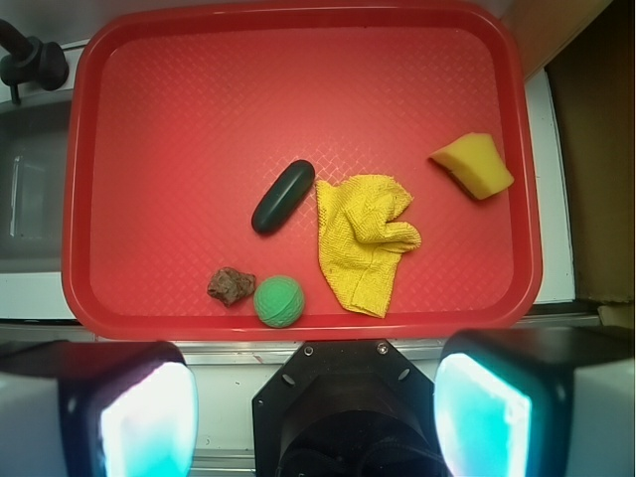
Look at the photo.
**Question:** How far away from the viewer does the spot at pixel (x=556, y=267) sit?
(a) 29 centimeters
(b) 147 centimeters
(c) 50 centimeters
(d) 85 centimeters
**Answer:** a

**Question:** Estimate, in the real 3D scene, the distance from the spot at pixel (x=427, y=234) to the spot at pixel (x=377, y=104).
(a) 51 centimeters
(b) 25 centimeters
(c) 12 centimeters
**Answer:** c

**Question:** What's the straight distance from the spot at pixel (x=228, y=219) over to the spot at pixel (x=236, y=419)?
(a) 17 centimeters
(b) 7 centimeters
(c) 4 centimeters
(d) 11 centimeters
**Answer:** a

**Question:** What's the distance to the spot at pixel (x=228, y=219) from the camera position?
(a) 29 centimeters
(b) 51 centimeters
**Answer:** a

**Question:** How far does the spot at pixel (x=236, y=419) lie from the point of view of this shot?
(a) 13 centimeters
(b) 3 centimeters
(c) 28 centimeters
(d) 6 centimeters
**Answer:** c

**Question:** Estimate how far from the lens the spot at pixel (x=347, y=282) is.
(a) 28 centimeters
(b) 15 centimeters
(c) 9 centimeters
**Answer:** a

